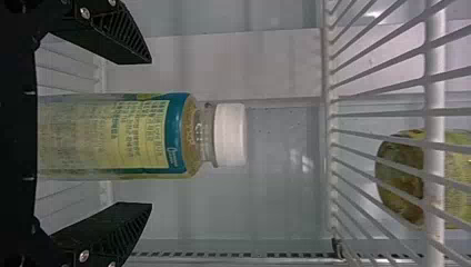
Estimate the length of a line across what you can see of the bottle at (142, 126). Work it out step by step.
Actual span ~ 5.0 cm
Opposite edges: (142, 94), (142, 178)
Apparent span = 178 - 94 = 84 px
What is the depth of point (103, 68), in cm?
30.4
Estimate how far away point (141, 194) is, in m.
0.321
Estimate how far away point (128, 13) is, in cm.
15.1
